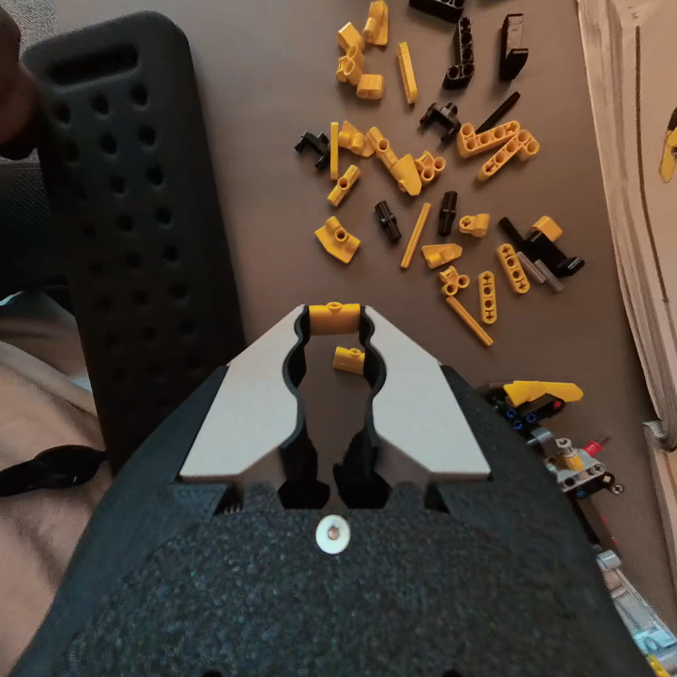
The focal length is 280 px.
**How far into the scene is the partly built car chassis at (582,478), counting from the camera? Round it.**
Roughly 0.16 meters

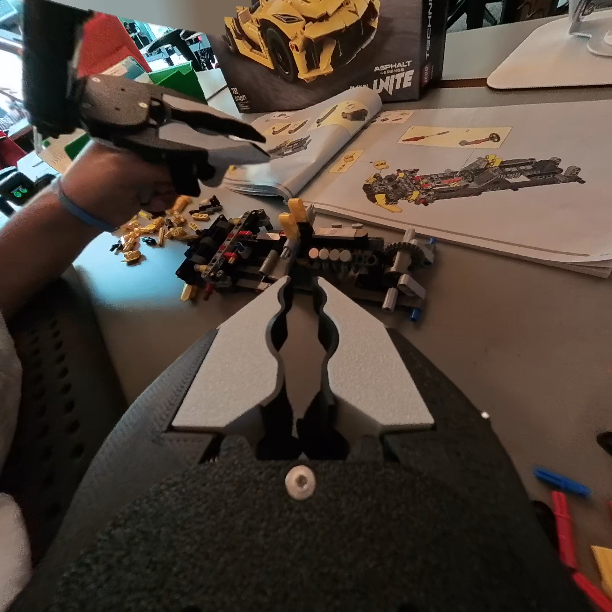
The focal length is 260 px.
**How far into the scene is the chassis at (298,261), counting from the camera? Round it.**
Roughly 0.20 meters

